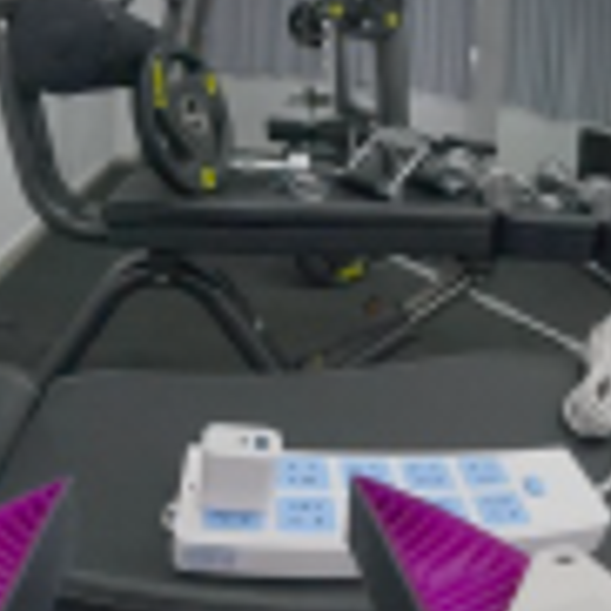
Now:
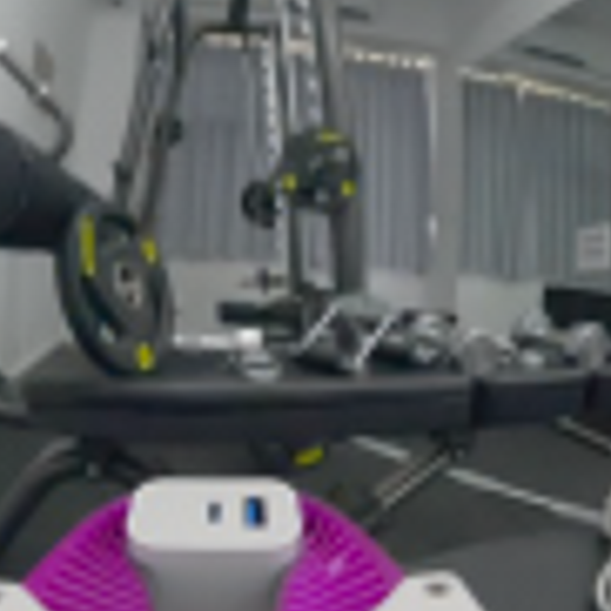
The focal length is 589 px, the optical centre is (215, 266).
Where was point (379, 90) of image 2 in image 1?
out of view
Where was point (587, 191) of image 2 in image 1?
out of view
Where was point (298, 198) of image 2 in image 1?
[344, 24]
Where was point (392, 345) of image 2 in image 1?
[425, 174]
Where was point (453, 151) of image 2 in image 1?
out of view
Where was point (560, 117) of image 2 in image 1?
out of view
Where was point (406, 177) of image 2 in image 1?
[452, 5]
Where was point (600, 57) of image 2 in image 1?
out of view
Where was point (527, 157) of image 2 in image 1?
out of view
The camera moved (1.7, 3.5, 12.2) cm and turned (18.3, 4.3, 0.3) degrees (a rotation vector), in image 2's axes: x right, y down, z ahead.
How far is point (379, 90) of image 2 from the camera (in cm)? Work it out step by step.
Same point in image 1: out of view, so can't triangulate
Estimated depth ~ 459.5 cm
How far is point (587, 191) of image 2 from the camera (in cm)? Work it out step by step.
Same point in image 1: out of view, so can't triangulate
Estimated depth ~ 455.7 cm
